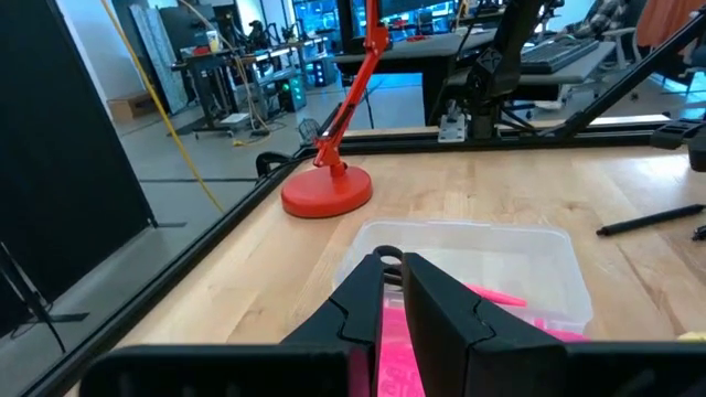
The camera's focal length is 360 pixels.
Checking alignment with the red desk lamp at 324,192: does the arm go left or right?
left

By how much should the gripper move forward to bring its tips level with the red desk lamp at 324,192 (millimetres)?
roughly 429 mm

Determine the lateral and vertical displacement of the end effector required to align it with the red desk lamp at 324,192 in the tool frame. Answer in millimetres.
left by 60 mm, down by 119 mm

